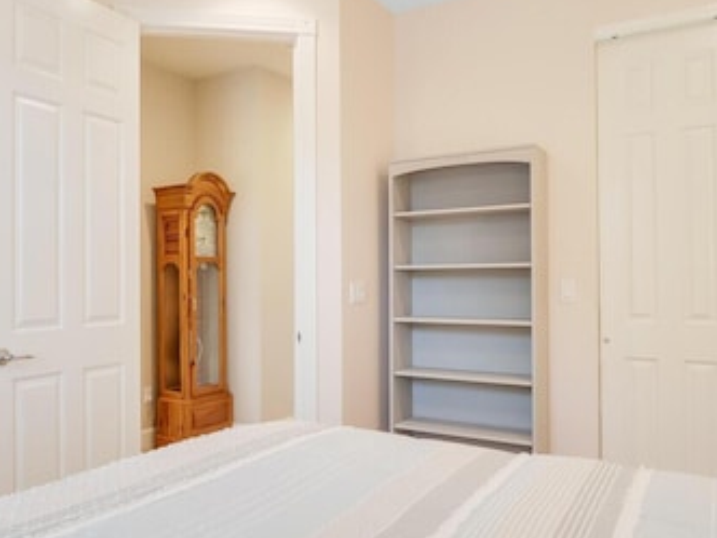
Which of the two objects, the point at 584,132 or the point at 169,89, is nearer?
the point at 584,132

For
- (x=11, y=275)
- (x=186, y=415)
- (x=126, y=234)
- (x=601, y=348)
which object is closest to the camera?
(x=11, y=275)

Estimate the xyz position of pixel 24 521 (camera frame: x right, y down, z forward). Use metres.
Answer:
(-0.62, 0.47, 1.14)

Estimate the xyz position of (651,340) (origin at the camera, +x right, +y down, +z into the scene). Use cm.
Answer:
(129, 32, 316)

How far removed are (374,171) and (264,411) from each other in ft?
6.64

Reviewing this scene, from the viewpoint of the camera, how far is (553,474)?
1.64 m

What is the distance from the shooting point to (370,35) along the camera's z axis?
3.46 m

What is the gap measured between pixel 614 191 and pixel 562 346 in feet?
2.52

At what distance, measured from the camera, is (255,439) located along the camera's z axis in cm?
180

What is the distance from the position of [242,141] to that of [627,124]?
2.53m

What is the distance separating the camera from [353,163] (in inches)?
128

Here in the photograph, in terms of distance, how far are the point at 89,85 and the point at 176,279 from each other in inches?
77.4

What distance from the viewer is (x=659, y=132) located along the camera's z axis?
3.16m

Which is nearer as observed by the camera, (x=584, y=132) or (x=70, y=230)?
(x=70, y=230)

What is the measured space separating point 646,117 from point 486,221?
33.1 inches

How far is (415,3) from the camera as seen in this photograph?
141 inches

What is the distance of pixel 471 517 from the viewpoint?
4.36ft

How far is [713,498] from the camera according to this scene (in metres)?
1.50

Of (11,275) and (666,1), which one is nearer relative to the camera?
(11,275)

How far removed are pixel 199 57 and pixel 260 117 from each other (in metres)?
0.59

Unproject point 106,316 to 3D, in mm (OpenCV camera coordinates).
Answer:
(-1059, 198, 2625)

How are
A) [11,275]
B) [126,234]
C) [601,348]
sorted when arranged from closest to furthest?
[11,275]
[126,234]
[601,348]

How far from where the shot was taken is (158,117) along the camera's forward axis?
14.7 ft
